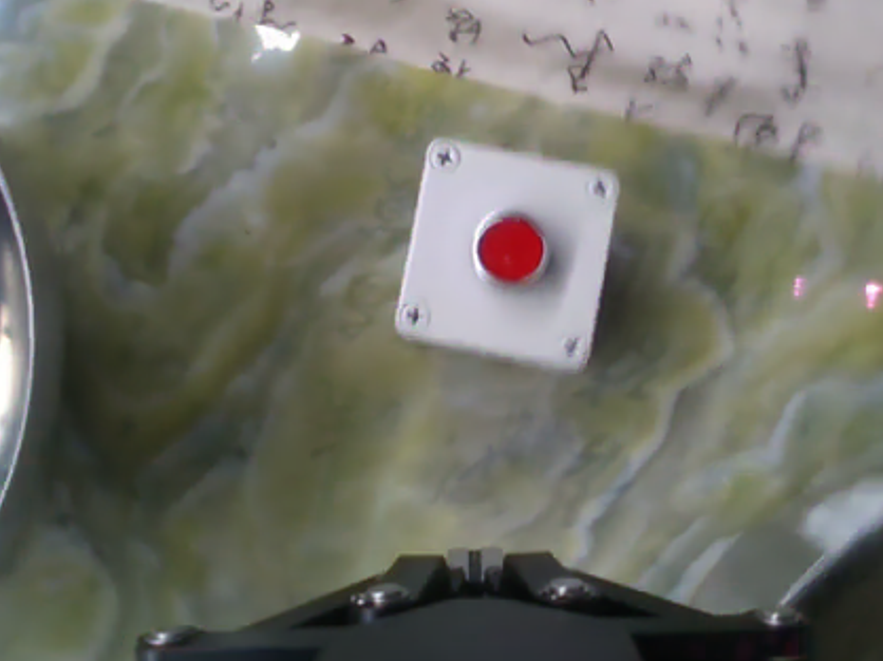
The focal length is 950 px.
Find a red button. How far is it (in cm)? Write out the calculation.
Position in the image: (512, 246)
Opposite edges: (476, 250), (546, 250)
Span in pixels = 546 - 476 = 70 px
Real span ~ 2.5 cm
Distance = focal length * real span / span in pixels = 950 * 2.5 / 70 = 33.9 cm
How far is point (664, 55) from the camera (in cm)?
42.8
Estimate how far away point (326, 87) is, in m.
0.435
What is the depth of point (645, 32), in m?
0.429
